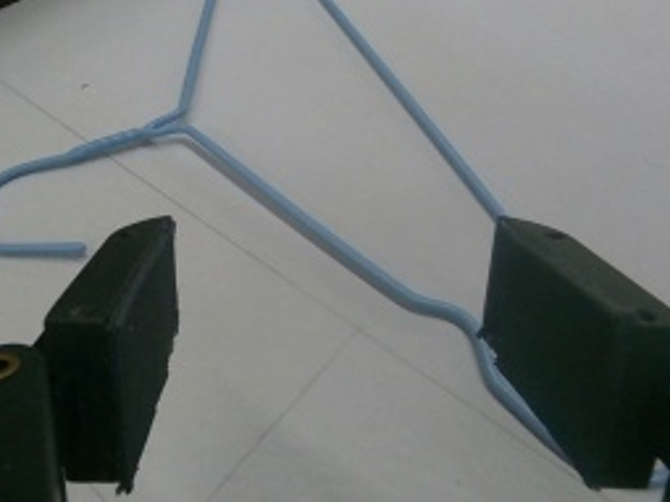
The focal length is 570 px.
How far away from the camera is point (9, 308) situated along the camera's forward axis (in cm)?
20.0

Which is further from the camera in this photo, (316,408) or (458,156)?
(458,156)

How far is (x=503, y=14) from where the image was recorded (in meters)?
0.31

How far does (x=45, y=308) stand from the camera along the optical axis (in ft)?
0.66

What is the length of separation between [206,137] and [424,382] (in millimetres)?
138

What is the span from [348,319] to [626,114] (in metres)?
0.16

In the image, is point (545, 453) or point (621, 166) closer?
point (545, 453)

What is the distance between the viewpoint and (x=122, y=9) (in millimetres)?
313

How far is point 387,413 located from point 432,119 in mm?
138

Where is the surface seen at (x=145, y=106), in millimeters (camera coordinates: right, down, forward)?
(-91, -70, 265)

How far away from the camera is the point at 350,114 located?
262mm

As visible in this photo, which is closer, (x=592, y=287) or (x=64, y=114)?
(x=592, y=287)

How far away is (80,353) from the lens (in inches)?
2.66

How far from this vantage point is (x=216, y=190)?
0.769 feet

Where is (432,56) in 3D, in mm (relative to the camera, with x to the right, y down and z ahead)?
(48, -98, 289)

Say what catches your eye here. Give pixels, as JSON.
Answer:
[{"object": "hanger", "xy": [269, 193]}]

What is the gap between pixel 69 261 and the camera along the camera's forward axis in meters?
0.21

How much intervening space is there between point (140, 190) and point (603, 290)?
19.6cm
